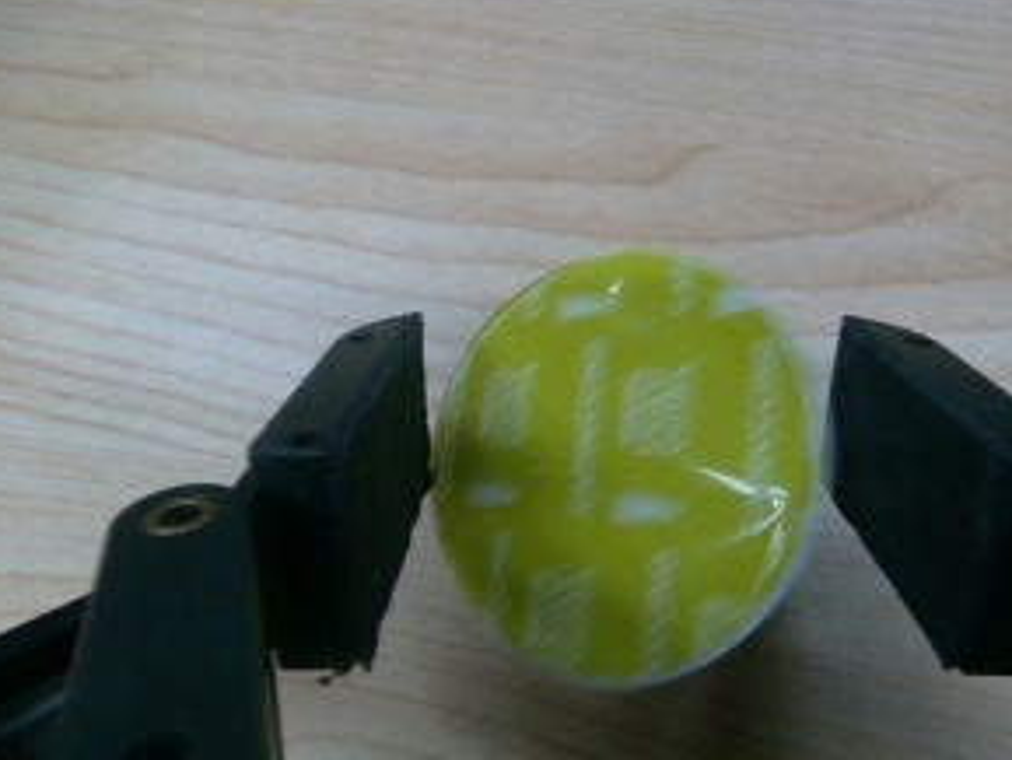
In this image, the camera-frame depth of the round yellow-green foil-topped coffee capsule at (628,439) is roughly 8.3 cm.
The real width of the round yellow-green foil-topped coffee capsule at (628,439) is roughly 4.3 cm.
